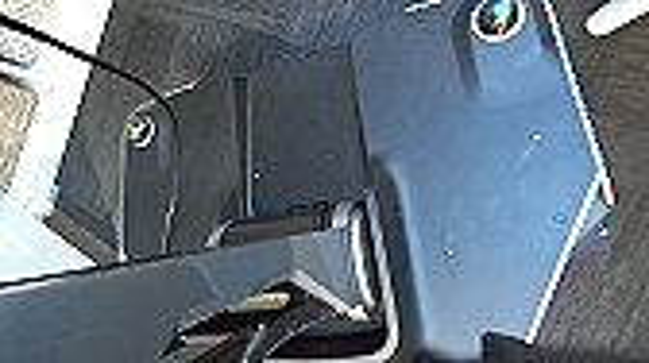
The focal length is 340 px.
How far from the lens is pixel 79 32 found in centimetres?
90.7

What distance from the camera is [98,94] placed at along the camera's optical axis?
3.141ft

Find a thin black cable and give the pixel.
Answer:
[133, 79]

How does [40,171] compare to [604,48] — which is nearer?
[604,48]

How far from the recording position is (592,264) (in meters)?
0.647

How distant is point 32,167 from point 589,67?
4.324 feet

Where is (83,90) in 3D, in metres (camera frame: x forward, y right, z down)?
(0.968, -0.671, -0.271)

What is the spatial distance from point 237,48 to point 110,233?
618mm

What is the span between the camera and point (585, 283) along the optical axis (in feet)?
2.138

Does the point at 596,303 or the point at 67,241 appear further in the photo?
the point at 67,241

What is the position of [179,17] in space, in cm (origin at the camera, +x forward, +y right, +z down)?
(92.7, -37.4, -46.2)

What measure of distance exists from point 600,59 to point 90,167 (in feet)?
4.114

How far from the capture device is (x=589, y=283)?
0.650 meters

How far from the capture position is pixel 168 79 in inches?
36.83

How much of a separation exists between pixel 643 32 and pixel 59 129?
135.8 cm

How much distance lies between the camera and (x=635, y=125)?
24.73 inches

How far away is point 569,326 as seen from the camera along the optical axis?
0.659 metres
